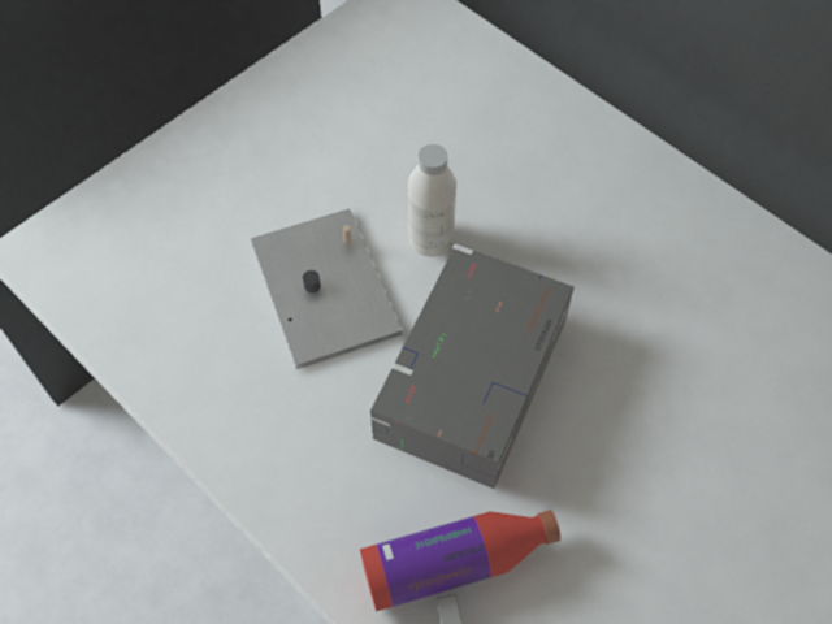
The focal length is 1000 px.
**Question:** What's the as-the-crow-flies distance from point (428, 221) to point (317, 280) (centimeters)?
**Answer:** around 13.3 centimetres

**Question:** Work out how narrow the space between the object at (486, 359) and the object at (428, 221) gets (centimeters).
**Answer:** around 3.4 centimetres

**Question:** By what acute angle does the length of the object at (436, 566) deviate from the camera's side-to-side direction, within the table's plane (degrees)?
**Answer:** around 16°

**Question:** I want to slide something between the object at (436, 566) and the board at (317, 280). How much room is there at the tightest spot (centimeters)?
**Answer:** around 21.5 centimetres

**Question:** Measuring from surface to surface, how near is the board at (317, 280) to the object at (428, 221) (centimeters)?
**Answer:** around 4.9 centimetres

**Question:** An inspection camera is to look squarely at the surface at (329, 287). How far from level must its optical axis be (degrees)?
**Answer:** around 90°

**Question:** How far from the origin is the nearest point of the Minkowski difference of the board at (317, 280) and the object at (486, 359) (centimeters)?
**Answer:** around 2.2 centimetres

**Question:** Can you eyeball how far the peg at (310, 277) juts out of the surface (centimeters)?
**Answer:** around 1.8 centimetres

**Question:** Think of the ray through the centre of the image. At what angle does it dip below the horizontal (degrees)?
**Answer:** around 59°

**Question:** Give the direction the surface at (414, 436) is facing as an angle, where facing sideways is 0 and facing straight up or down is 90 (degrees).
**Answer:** around 1°

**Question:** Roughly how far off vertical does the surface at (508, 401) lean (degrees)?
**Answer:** around 90°

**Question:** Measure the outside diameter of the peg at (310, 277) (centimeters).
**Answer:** around 1.8 centimetres

